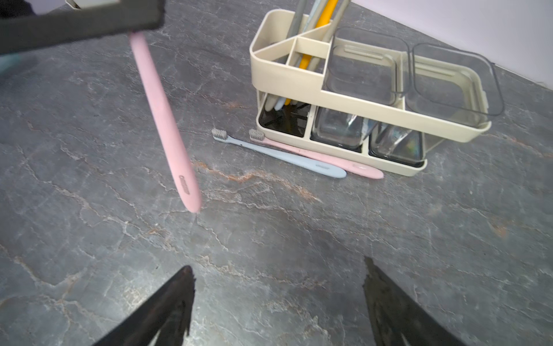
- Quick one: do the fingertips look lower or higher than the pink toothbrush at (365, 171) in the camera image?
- Lower
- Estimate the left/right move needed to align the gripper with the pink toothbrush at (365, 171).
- 0.113 metres right
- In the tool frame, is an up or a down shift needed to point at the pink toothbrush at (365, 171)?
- Down
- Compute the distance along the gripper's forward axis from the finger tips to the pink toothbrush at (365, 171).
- About 0.164 metres
